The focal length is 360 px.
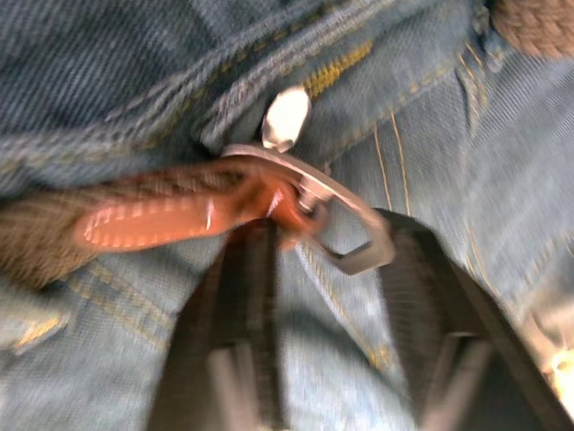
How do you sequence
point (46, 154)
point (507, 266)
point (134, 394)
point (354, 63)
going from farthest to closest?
point (507, 266) > point (134, 394) > point (354, 63) > point (46, 154)

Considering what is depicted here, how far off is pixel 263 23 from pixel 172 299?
0.08m

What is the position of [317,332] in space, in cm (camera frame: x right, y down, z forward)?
(1.2, 4.6, 14.2)

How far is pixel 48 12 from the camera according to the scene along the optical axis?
66mm

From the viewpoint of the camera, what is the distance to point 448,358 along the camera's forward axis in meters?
0.06

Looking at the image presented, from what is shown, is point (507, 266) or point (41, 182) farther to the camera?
point (507, 266)

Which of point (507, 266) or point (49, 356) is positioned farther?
point (507, 266)

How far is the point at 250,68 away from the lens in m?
0.08

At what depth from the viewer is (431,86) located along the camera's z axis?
108 millimetres

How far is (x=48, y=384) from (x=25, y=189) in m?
0.07

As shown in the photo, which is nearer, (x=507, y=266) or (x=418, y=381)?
(x=418, y=381)

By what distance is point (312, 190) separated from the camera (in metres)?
0.08

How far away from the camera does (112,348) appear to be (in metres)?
0.11

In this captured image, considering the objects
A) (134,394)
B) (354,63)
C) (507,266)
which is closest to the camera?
(354,63)

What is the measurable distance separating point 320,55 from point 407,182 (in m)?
0.06

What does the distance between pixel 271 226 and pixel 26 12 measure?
6.1 cm

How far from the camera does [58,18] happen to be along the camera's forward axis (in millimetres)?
67

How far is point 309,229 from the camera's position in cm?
8.8

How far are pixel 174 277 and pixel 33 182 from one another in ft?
0.16

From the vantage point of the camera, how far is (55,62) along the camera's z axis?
6.8 cm

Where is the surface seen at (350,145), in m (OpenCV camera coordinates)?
(0.019, -0.021, 0.110)

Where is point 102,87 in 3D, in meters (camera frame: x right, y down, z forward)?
(-0.037, -0.026, 0.072)

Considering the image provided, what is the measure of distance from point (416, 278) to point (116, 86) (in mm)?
71
